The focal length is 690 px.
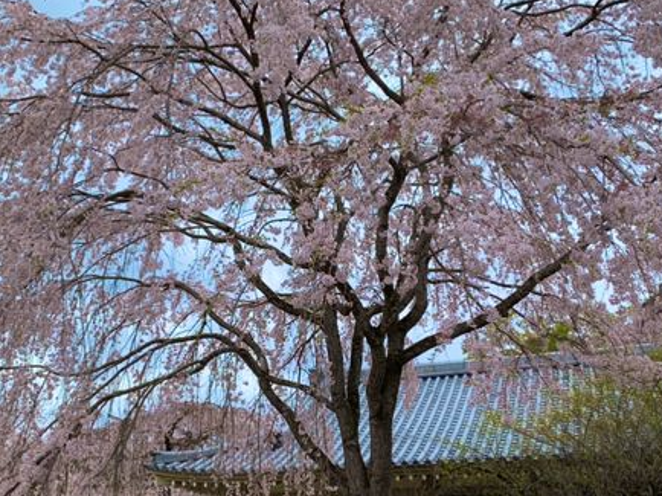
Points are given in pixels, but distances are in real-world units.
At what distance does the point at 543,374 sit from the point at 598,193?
314cm

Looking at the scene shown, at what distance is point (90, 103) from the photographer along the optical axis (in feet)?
18.1

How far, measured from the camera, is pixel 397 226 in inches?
225

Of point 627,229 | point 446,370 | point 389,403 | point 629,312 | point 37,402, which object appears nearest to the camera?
point 627,229

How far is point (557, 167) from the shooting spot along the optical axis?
15.1 ft

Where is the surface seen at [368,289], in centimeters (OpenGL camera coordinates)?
(35, -39, -651)

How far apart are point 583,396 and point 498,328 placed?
3752 mm

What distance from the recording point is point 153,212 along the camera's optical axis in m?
4.94

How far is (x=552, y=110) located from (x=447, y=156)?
721 mm

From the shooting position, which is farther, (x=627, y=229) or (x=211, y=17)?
(x=211, y=17)

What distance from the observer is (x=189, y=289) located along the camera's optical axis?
5575 millimetres

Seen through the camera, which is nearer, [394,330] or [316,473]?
[394,330]

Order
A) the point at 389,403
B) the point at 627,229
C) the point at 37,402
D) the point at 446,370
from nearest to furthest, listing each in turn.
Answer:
the point at 627,229 < the point at 37,402 < the point at 389,403 < the point at 446,370

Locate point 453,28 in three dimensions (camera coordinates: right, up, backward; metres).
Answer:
(0.87, 1.55, -5.06)

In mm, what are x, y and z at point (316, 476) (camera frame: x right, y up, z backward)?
(-180, -2827, -8435)

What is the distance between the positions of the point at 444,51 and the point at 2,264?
3.46m

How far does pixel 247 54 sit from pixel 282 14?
0.99m

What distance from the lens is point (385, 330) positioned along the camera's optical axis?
5.62m

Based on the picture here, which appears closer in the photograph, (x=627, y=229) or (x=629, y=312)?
(x=627, y=229)

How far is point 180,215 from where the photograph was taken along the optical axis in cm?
512

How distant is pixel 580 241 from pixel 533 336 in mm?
2570

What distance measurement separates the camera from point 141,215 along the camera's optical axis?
4906 mm

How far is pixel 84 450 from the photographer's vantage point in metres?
5.21
